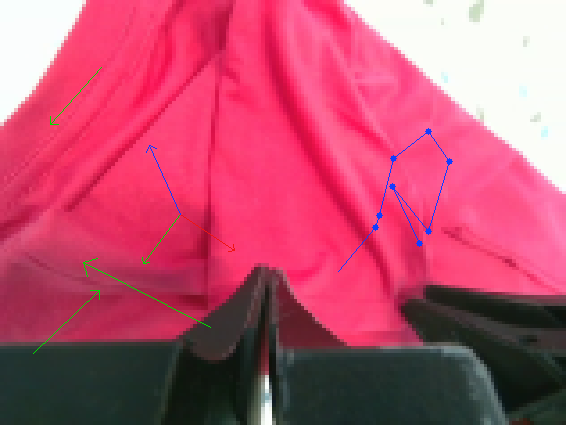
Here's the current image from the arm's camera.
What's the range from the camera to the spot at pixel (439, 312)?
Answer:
21.2 cm
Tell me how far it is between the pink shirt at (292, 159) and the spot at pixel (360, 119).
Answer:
4.5 cm
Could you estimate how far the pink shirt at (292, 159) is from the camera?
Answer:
19.1 cm
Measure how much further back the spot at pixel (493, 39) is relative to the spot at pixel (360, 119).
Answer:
8.6 cm
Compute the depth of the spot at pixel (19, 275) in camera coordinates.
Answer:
12.7 cm
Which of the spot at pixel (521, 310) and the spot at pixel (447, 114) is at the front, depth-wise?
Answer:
the spot at pixel (521, 310)
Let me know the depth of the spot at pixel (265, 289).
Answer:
11.4 cm
